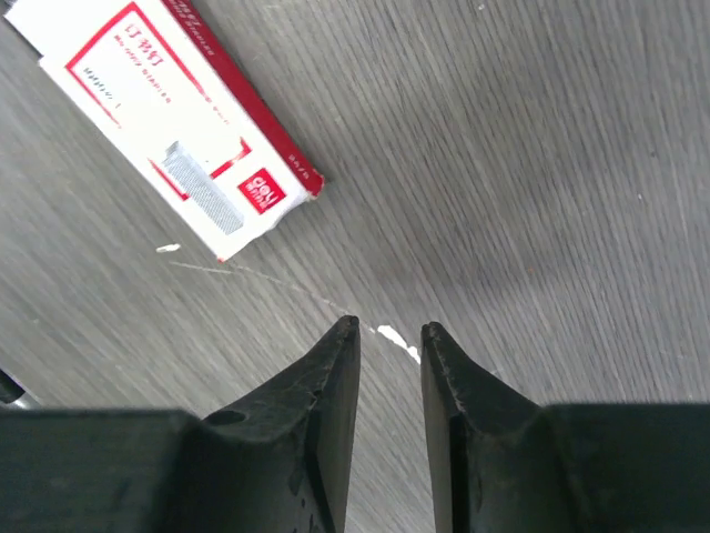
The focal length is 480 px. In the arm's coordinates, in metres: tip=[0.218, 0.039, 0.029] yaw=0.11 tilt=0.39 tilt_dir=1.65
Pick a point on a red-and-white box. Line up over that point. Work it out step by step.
Red-and-white box: at (138, 61)
Going straight down, the gripper lands at: (388, 294)
Offset right in the image ≈ -0.061 m
Offset up in the image ≈ 0.077 m
Image right, in the arm's axes = (cos(yaw), sin(yaw)) = (cos(0.11), sin(0.11)) = (0.994, 0.110)
Image up, in the arm's axes = (-sin(yaw), cos(yaw)) = (-0.110, 0.994)
Move = offset right × image right + offset up × image up = -0.061 × (0.994, 0.110) + 0.077 × (-0.110, 0.994) = (-0.069, 0.070) m
Goal = tip + move = (0.218, 0.039) + (-0.069, 0.070) = (0.149, 0.109) m
Distance to move = √((-0.069)² + 0.070²) = 0.098 m
Lined up before moving (within 0.02 m)? 0.098 ≥ 0.02, so no
